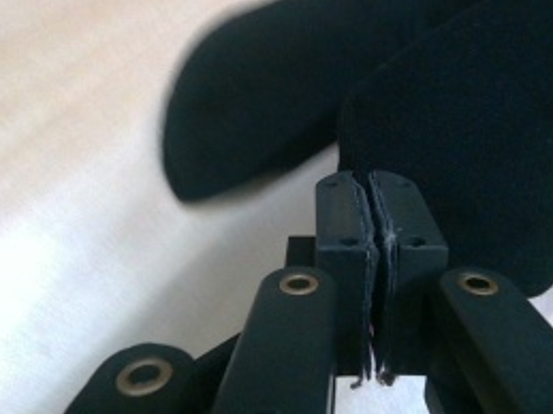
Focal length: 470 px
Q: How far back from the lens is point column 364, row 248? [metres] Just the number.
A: 0.082
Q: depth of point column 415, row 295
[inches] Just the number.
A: 3.2
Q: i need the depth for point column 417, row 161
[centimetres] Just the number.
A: 15.5
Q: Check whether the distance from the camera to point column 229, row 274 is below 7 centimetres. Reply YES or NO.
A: NO
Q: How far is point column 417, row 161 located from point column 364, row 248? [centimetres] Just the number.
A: 8.3
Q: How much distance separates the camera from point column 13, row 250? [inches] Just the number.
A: 6.2
